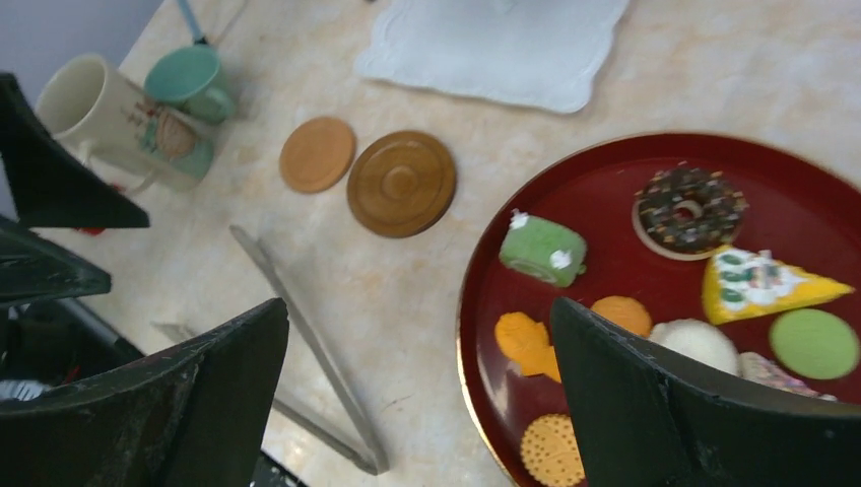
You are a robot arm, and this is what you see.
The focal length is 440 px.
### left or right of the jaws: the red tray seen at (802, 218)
right

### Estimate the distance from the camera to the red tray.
30.9 cm

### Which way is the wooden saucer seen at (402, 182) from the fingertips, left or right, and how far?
left: 2.2 cm

